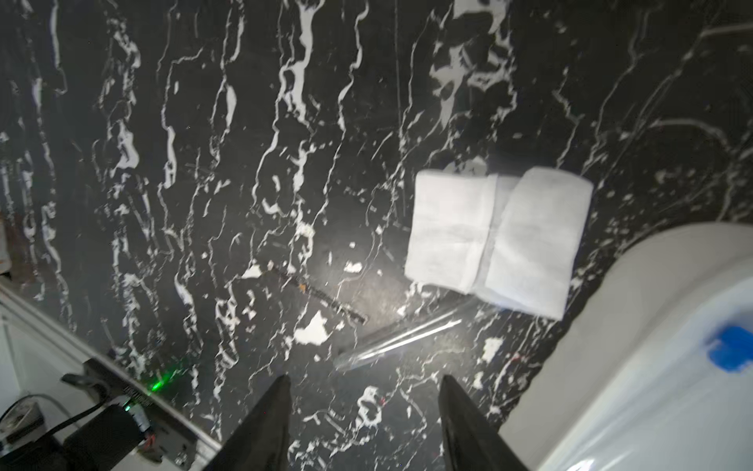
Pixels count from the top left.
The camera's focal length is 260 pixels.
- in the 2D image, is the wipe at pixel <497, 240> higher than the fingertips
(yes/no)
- Yes.
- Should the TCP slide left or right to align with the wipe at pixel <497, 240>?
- Right.
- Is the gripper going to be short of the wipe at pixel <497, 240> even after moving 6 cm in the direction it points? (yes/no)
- Yes.
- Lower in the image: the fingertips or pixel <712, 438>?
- Pixel <712, 438>.
